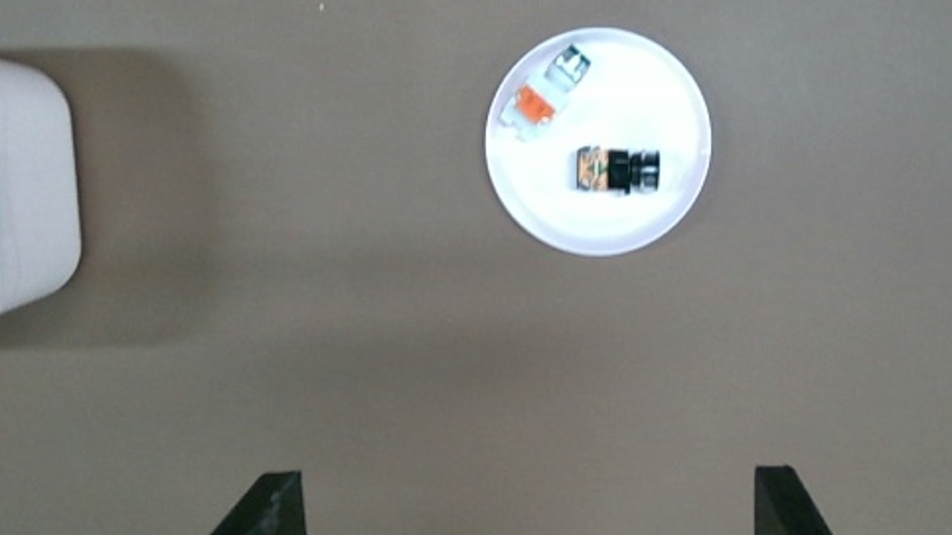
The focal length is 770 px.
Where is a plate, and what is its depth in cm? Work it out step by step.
Location: (534, 202)
Opposite edges: (484, 142), (712, 142)
Size in the image = 712 - 484 = 228 px
True size ≈ 18.6 cm
Distance = focal length * true size / size in the image = 770 * 18.6 / 228 = 62.8 cm
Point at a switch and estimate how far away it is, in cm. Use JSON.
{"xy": [619, 172], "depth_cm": 62.0}
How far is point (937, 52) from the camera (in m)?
0.626
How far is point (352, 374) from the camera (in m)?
0.661
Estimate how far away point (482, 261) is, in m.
0.650
